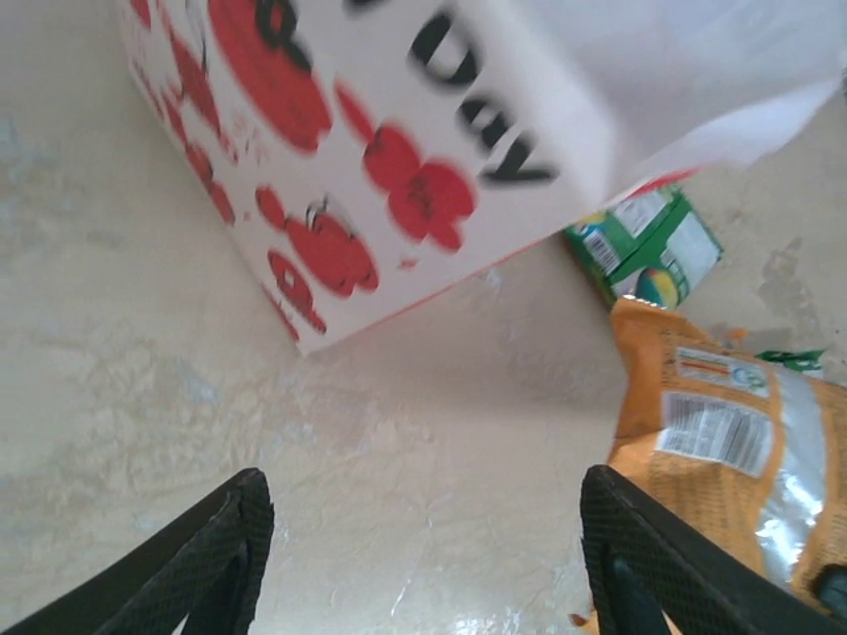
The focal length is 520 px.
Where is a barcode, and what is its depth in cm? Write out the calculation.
Position in the image: (707, 429)
Edges: (707, 459), (724, 401)
Apparent size = √((724 - 707)² + (459 - 401)²) = 60 px
True size ≈ 2.7 cm
Depth = focal length · true size / apparent size = 520 · 2.7 / 60 = 23.4 cm
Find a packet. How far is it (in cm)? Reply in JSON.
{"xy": [733, 437], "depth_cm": 21.6}
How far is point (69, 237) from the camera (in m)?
0.287
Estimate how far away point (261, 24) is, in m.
0.149
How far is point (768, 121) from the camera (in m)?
0.141
